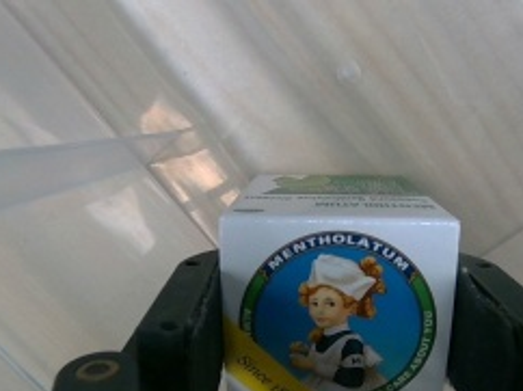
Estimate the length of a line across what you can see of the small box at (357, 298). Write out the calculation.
Actual size ~ 4.2 cm
Endpoints: (223, 294), (452, 301)
Apparent size = sqrt((452 - 223)**2 + (301 - 294)**2) = 229 px
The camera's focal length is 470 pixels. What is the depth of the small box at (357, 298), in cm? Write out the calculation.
Depth = focal length * actual size / apparent size = 470 * 4.2 / 229 = 8.6 cm
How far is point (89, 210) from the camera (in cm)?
16.0
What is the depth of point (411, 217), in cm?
8.4
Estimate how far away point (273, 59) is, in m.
0.14
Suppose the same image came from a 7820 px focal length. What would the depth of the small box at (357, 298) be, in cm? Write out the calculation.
Depth = focal length * actual size / apparent size = 7820 * 4.2 / 229 = 143.4 cm
